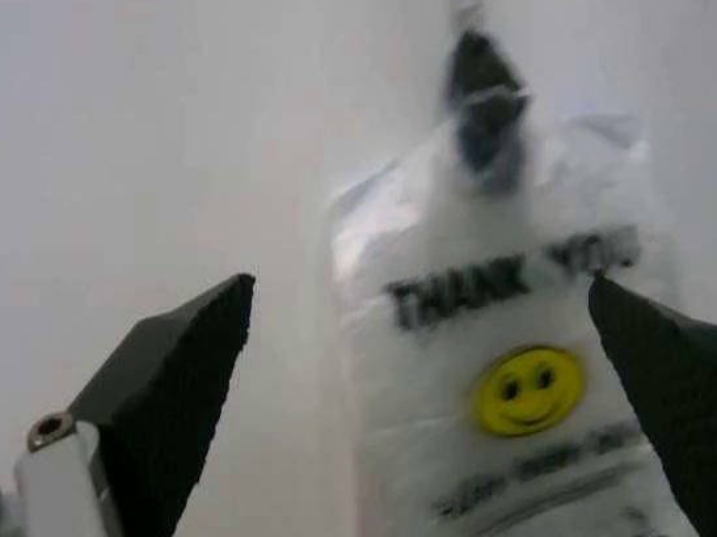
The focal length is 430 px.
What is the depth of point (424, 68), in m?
0.393
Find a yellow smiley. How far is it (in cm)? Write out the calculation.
Position in the image: (531, 389)
Endpoints: (473, 413), (581, 370)
Size in pixels = sqrt((581 - 473)^2 + (413 - 370)^2) = 116 px
True size ≈ 11.2 cm
Depth = focal length * true size / size in pixels = 430 * 11.2 / 116 = 41.5 cm
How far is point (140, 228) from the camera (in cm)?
33.5
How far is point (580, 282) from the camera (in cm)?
40.3
